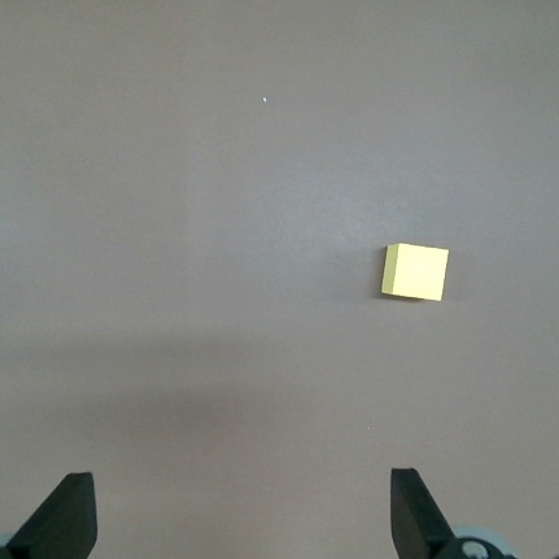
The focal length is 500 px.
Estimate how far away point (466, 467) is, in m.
0.676
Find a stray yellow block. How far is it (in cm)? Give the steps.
Location: (416, 269)
Edges: (411, 298), (418, 246)
Apparent size = √((418 − 411)² + (298 − 246)²) = 52 px
Real size ≈ 6.1 cm
Depth = focal length × real size ÷ apparent size = 500 × 6.1 ÷ 52 = 58.7 cm
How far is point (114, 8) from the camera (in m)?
0.624
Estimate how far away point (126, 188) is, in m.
0.643
